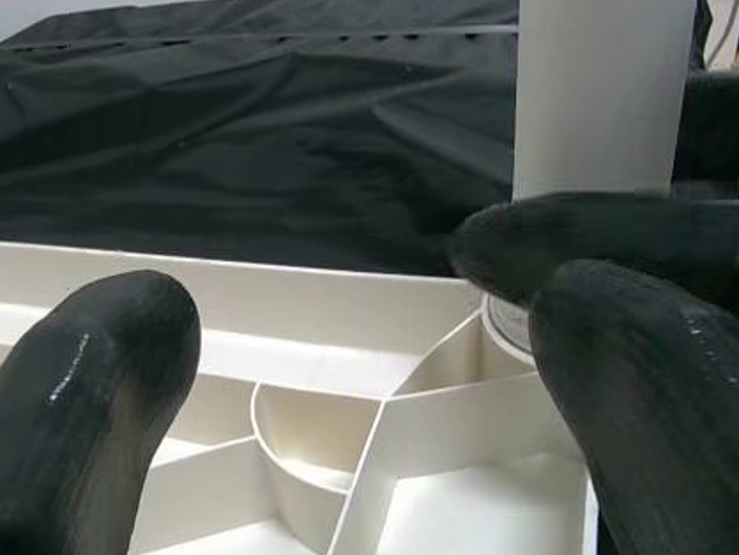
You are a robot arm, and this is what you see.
**From this vantage point, how far off is the point at (658, 375)?
A. 0.074 m
B. 0.155 m**
A.

**I need the actual distance from the point at (269, 6) to the point at (706, 368), not the on-screen one.
A. 0.530 m
B. 0.819 m**
A.

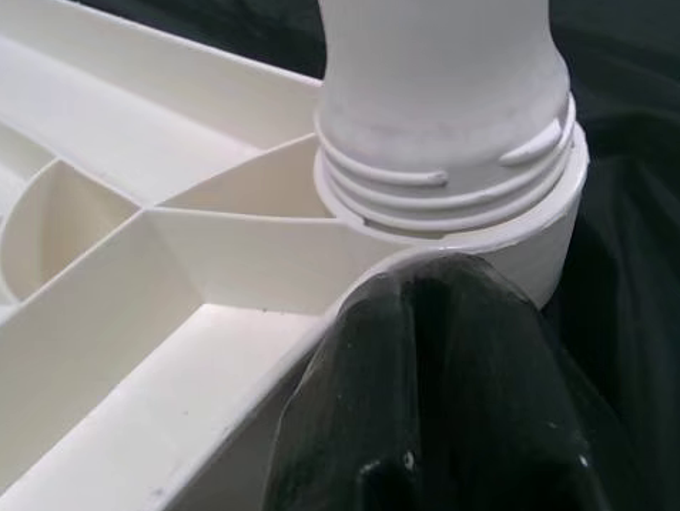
**From this vantage point, how far off is the corner leg socket at (546, 256)?
A. 0.066 m
B. 0.106 m**
B.

**I need the actual distance from the point at (371, 400) to the corner leg socket at (546, 256), not the on-screen one.
A. 0.059 m
B. 0.030 m**
A.

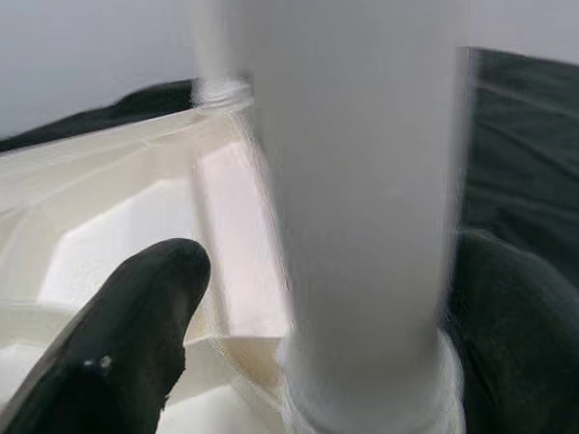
**From this vantage point, how far off is the leg at (361, 176)?
A. 0.121 m
B. 0.013 m
C. 0.057 m
D. 0.027 m**
C.

**I need the actual distance from the leg at (361, 176) to the point at (308, 294), not the on-screen one.
A. 0.024 m
B. 0.043 m**
A.

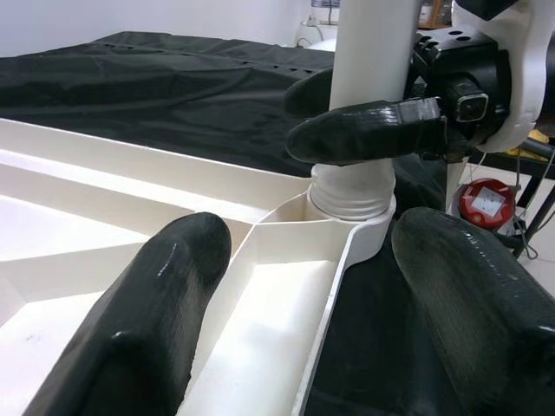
**From this vantage point, how far off is the leg at (368, 61)?
A. 0.116 m
B. 0.164 m**
B.

**I need the actual distance from the tabletop at (199, 95) to the corner socket at (352, 195), not the on-screen one.
A. 0.115 m
B. 0.228 m
C. 0.451 m**
B.

